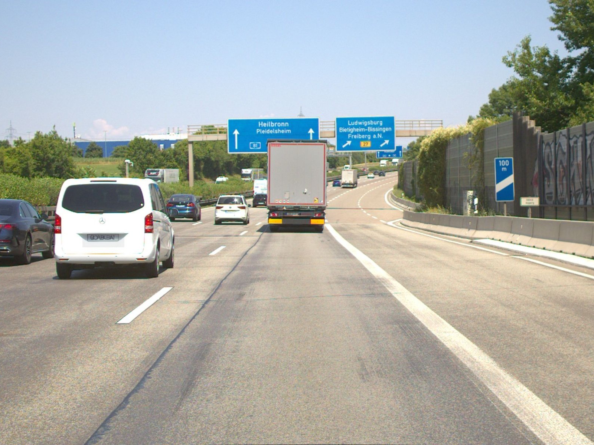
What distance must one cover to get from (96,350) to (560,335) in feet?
16.8

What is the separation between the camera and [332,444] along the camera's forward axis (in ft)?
26.4

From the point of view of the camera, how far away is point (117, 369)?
11.2 meters

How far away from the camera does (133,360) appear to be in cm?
1185

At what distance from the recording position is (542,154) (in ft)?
140

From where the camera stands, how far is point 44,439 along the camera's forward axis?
26.3 ft

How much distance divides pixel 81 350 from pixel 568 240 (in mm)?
20994

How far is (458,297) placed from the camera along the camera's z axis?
1904 centimetres

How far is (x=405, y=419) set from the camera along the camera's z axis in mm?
8846

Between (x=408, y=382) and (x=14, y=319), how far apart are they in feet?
23.3

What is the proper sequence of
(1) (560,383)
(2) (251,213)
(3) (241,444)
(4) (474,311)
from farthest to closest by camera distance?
(2) (251,213)
(4) (474,311)
(1) (560,383)
(3) (241,444)

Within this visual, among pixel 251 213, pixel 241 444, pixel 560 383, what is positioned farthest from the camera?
pixel 251 213

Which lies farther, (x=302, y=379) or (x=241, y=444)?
(x=302, y=379)

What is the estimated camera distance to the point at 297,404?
9369 mm

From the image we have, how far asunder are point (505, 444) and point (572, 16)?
37599mm

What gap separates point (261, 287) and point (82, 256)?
10.1 feet

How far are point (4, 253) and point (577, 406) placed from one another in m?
18.7

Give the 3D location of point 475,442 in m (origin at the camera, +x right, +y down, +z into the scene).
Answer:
(1.13, 1.39, 8.04)

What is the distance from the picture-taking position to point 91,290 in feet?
67.2

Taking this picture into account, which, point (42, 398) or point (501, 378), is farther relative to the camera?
point (501, 378)

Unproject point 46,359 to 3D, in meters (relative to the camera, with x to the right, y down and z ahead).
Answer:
(-2.35, 1.28, 11.95)

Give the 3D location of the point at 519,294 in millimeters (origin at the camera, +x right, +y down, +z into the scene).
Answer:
(3462, 1113, 19722)

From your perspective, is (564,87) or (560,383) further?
(564,87)
